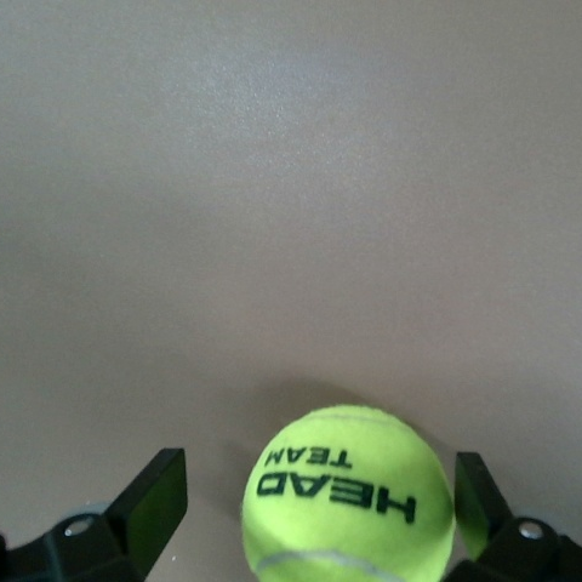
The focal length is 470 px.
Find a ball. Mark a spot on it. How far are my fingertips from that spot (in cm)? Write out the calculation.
Where the fingertips would meet: at (324, 463), depth ≈ 16.4 cm
Ball: at (349, 496), depth ≈ 13.2 cm
Ahead = object depth − fingertip depth = 13.2 − 16.4 = -3.2 cm
Right of the fingertips ≈ 0.9 cm
Down from the fingertips ≈ -0.2 cm
Straight-line distance = √(ahead² + right² + down²) = √((-3.2)² + 0.9² + (-0.2)²) = 3.3 cm
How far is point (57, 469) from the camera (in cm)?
19.1
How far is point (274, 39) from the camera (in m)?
0.182
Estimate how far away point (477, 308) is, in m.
0.179
